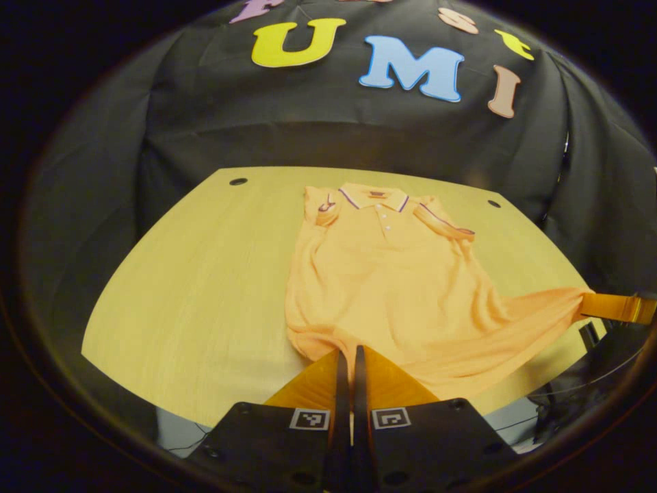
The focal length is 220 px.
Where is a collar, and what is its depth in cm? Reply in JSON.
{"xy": [360, 194], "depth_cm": 55.4}
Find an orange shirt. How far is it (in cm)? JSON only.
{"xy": [391, 289], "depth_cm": 31.8}
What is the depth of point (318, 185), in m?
0.603
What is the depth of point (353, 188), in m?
0.572
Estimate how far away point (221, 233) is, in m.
0.387
